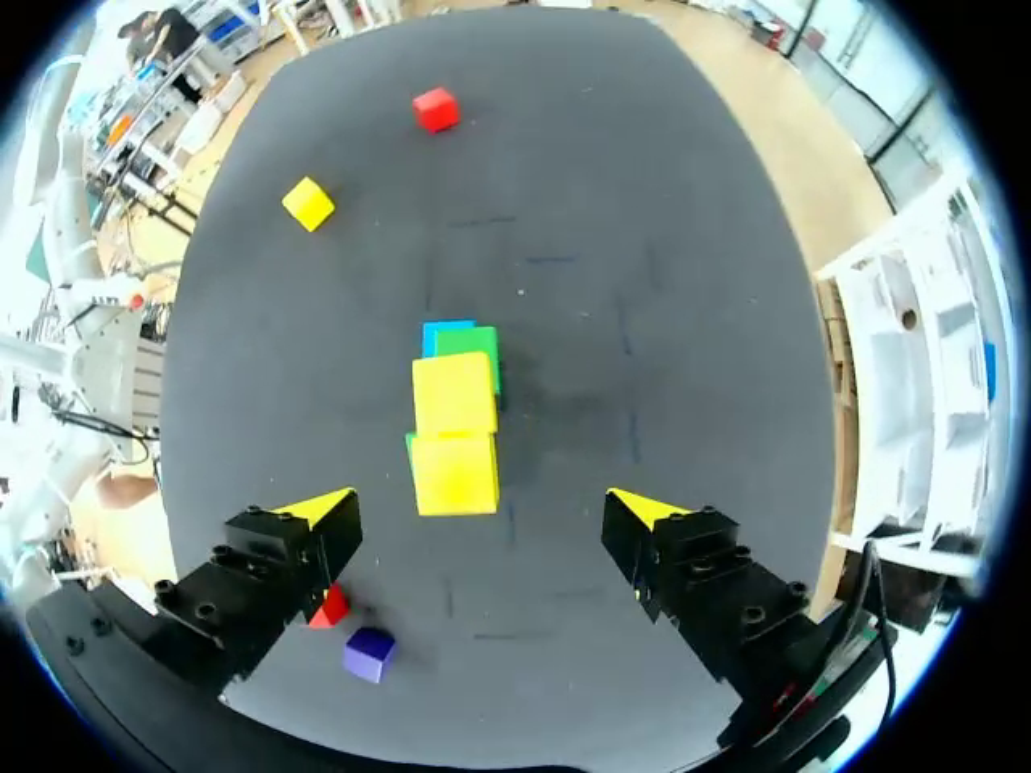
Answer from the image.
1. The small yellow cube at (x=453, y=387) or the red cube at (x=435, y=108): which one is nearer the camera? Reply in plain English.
It's the small yellow cube.
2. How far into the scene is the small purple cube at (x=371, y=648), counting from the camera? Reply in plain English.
That's 17.4 cm.
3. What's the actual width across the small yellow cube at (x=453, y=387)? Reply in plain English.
That'd be about 3.1 cm.
